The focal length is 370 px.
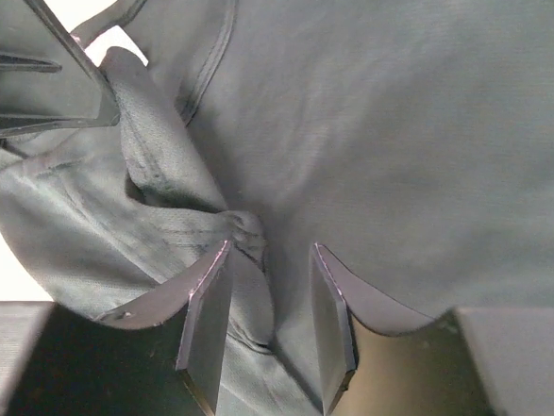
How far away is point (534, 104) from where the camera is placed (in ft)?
0.47

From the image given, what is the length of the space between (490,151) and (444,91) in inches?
1.23

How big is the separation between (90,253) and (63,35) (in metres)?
0.14

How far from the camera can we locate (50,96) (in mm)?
135

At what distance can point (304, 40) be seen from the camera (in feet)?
0.56

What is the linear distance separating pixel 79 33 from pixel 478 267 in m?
0.23

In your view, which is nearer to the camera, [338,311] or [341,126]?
[338,311]

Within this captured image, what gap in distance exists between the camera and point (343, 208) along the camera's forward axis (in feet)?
0.56

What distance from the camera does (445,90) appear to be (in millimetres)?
153

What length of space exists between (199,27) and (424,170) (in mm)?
131

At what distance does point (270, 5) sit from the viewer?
17.5 centimetres

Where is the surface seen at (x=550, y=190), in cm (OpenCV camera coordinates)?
(10.7, -0.7, 14.3)

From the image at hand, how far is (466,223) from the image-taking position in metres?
0.15

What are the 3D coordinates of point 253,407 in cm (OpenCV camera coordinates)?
(-1.3, 10.6, 19.5)

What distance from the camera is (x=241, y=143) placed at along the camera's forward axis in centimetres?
18.5

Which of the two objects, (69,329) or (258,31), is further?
(258,31)

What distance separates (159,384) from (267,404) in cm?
15.1

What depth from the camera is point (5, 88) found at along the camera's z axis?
0.404 ft

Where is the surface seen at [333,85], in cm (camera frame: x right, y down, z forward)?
(2.6, -5.6, 16.8)

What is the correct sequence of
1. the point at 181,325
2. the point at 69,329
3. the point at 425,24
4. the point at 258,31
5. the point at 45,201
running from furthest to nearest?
1. the point at 45,201
2. the point at 258,31
3. the point at 425,24
4. the point at 181,325
5. the point at 69,329

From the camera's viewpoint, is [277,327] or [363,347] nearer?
[363,347]

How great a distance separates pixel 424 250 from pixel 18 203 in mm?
244

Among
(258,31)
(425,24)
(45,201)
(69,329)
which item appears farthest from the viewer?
(45,201)
